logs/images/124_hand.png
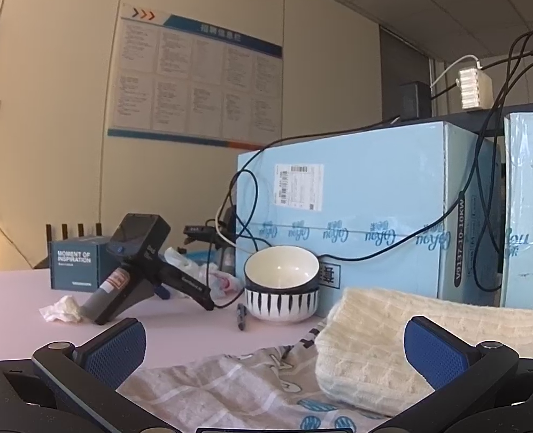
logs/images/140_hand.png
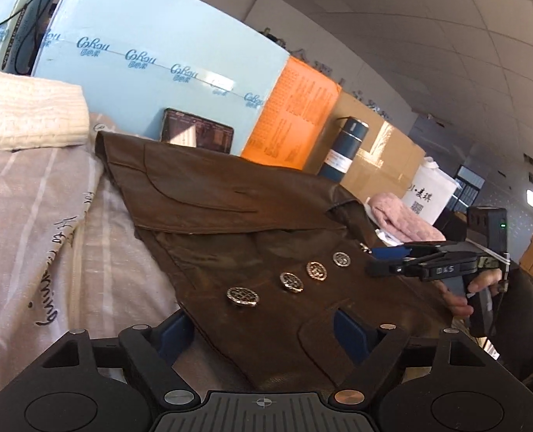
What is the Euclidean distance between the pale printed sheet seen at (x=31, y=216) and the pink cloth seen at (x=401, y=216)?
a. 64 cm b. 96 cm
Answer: a
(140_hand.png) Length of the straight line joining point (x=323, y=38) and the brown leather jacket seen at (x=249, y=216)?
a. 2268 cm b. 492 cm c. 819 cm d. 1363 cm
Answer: b
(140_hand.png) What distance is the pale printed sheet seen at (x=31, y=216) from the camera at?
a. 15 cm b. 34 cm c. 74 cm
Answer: a
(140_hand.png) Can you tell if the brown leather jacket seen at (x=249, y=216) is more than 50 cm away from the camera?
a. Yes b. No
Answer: b
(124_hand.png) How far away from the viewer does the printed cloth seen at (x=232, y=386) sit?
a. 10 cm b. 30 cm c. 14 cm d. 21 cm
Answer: b
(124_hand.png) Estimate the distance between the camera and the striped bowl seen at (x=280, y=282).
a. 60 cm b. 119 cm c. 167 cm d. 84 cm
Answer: a
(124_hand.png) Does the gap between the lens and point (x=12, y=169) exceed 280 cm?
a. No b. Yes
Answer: a
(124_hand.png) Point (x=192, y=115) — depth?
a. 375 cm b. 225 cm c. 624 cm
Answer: b
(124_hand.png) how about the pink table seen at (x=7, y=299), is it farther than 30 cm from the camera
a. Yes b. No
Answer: a
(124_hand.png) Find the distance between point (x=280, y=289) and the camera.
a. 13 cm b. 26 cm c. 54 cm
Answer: c
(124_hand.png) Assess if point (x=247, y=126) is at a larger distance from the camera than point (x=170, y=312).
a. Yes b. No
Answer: a
